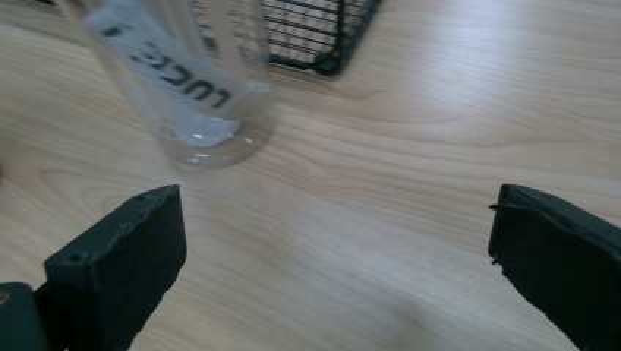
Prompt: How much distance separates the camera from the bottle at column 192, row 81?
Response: 12 cm.

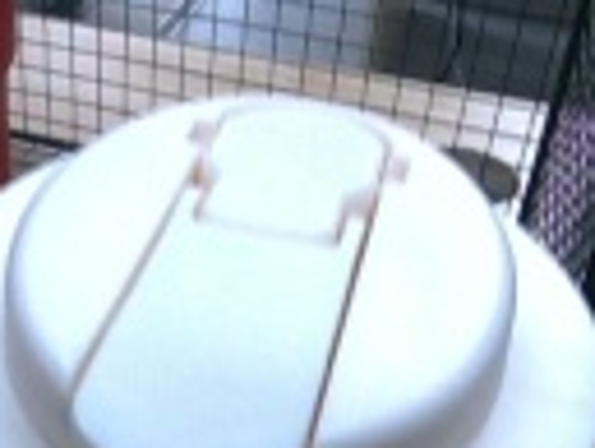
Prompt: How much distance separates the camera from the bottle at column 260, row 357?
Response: 11 cm.

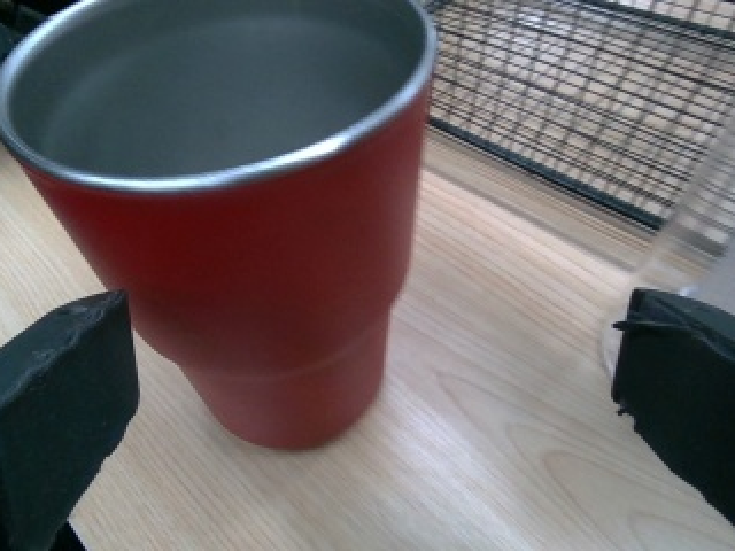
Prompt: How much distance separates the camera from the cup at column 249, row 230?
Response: 8 cm.

